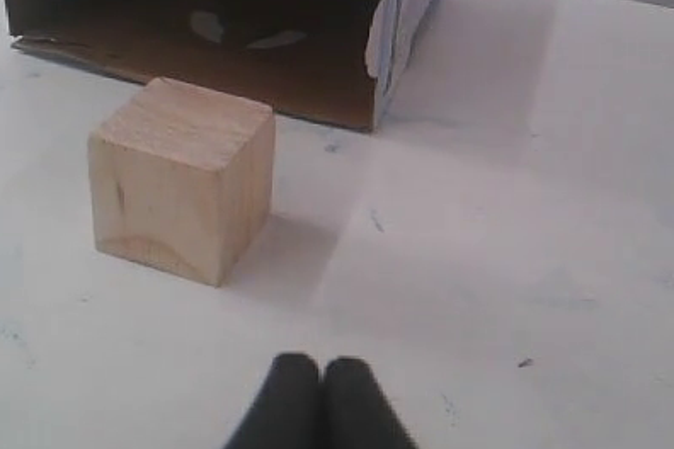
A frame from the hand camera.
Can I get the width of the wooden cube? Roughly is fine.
9 cm
